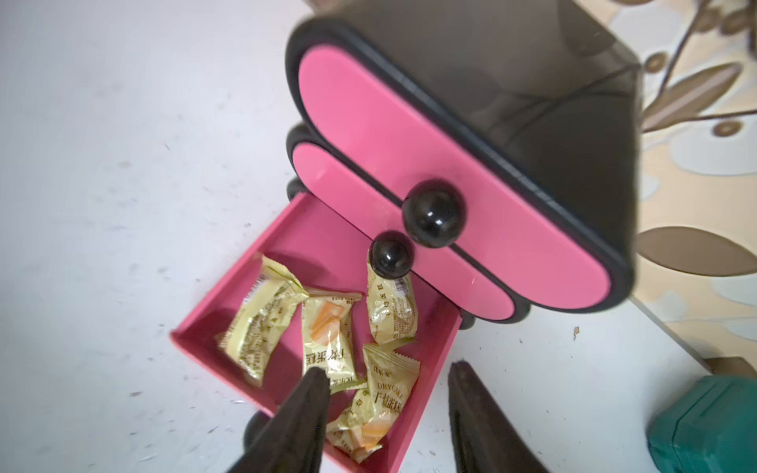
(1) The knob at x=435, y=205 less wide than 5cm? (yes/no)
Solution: yes
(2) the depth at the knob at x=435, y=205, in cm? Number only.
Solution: 11.6
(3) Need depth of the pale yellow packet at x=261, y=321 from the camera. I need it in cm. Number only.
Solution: 18.9
